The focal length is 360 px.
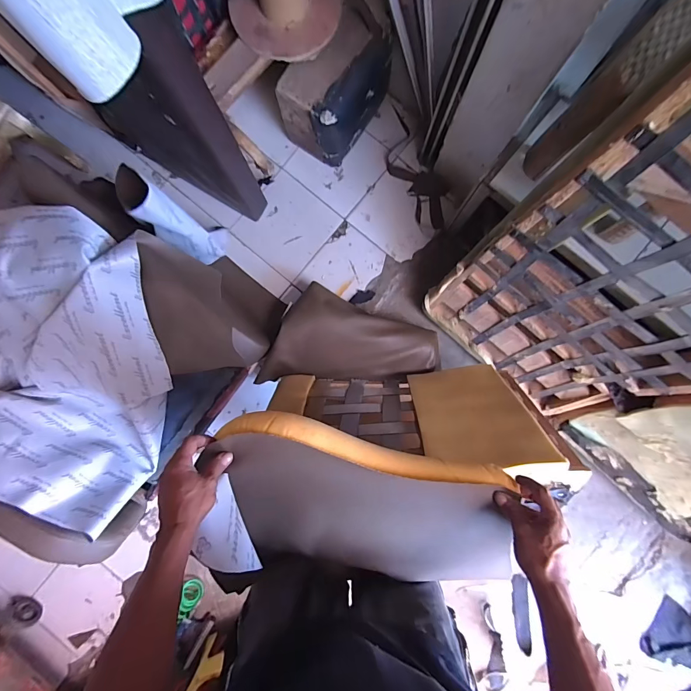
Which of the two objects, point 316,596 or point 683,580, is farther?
point 683,580

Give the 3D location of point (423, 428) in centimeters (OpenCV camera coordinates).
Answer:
(18.6, 19.7, 84.6)

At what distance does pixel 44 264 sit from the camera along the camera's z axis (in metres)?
0.77

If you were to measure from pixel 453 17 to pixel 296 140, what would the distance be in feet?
1.82

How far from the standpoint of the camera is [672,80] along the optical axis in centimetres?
49.6

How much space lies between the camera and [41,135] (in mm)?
1099

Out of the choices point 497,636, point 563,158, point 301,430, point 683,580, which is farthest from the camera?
point 683,580

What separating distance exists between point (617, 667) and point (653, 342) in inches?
54.13

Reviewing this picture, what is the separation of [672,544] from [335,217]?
174.6 centimetres

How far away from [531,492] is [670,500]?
95.4 centimetres

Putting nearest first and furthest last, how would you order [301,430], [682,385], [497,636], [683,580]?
[301,430] → [682,385] → [497,636] → [683,580]

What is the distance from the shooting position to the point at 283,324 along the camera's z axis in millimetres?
1127

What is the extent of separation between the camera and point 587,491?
4.061 feet

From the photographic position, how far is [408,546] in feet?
1.94

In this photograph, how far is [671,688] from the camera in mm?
1344

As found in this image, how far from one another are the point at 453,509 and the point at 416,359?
61.0 centimetres

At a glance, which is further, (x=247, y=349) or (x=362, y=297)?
(x=362, y=297)

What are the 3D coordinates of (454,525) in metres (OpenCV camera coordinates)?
(0.174, 0.286, 0.568)

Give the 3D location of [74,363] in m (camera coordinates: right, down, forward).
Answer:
(-0.673, 0.044, 0.889)

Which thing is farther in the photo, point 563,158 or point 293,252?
point 293,252

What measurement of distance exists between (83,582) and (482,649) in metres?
1.35

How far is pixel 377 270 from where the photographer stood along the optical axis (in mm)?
1260

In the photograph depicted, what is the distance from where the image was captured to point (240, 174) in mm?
1014
